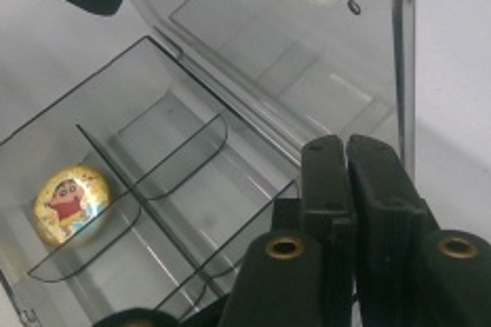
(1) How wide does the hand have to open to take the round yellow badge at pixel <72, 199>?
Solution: Around 4.3cm across.
